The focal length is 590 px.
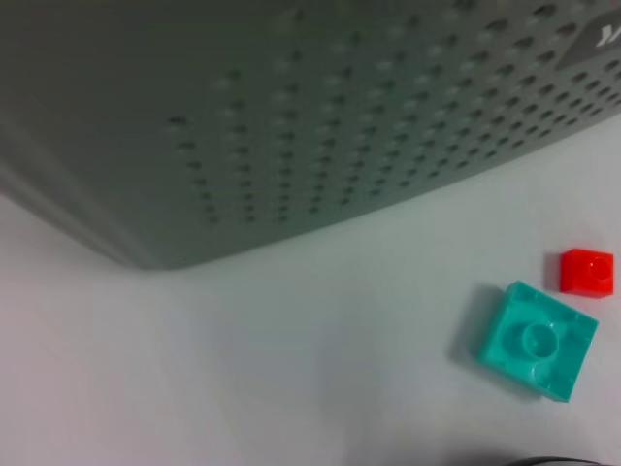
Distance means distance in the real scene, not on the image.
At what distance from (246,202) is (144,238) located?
0.030 meters

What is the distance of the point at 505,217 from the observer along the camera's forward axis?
23.4 cm

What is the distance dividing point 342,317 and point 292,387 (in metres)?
0.031

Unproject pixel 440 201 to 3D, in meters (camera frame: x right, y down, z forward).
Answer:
(0.054, -0.014, 0.234)

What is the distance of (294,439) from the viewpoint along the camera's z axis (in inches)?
8.18

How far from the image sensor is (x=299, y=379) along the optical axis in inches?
8.39

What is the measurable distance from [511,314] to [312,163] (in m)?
0.110

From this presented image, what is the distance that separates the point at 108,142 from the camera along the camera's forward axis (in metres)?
0.105

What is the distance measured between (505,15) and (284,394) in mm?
148

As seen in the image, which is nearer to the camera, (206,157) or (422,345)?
(206,157)

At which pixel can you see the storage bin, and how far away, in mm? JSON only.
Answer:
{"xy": [291, 126], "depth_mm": 121}

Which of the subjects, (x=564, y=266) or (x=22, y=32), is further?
(x=564, y=266)

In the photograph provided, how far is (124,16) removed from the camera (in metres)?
0.077

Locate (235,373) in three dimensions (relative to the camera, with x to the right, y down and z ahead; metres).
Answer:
(-0.025, 0.049, 0.212)

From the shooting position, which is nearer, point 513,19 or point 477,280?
point 513,19

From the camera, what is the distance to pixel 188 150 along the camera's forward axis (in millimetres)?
117

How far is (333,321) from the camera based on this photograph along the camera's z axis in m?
0.219

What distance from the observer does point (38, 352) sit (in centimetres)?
20.9
